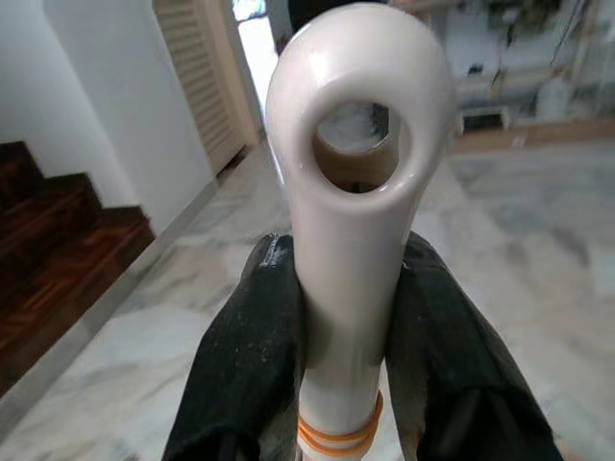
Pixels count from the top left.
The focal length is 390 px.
- which nearer pixel 381,230 or pixel 549,341: pixel 381,230
- which nearer pixel 366,303 or pixel 547,346: pixel 366,303
- estimated depth of pixel 384,276: 0.07m
- depth to pixel 324,340: 0.08m
- pixel 330,226 camera distance: 0.06m
- dist pixel 366,303 to pixel 547,346: 1.05m
